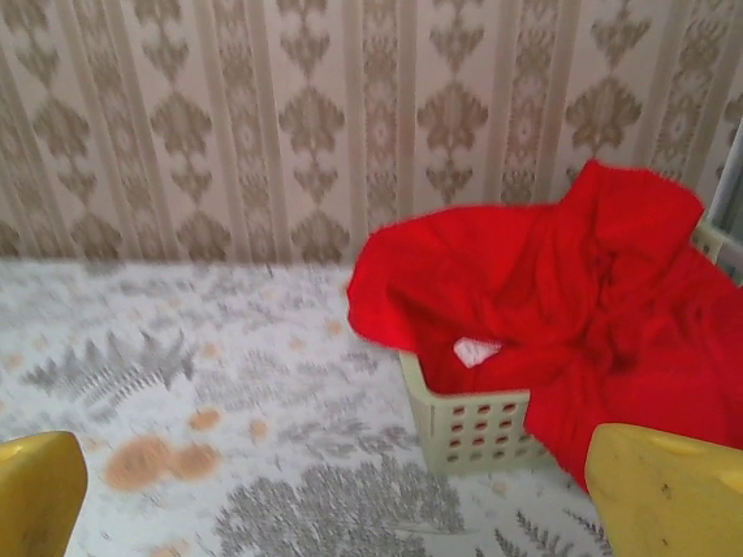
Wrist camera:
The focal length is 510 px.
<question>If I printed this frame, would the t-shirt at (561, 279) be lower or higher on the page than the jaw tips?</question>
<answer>higher</answer>
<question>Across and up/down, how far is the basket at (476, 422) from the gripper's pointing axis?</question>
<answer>9 centimeters right, then 15 centimeters down</answer>
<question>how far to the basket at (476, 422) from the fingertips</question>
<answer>24 centimeters</answer>
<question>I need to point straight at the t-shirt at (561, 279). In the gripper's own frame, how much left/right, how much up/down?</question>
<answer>20 centimeters right, then 13 centimeters down</answer>
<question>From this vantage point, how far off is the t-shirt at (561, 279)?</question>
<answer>44 centimeters</answer>
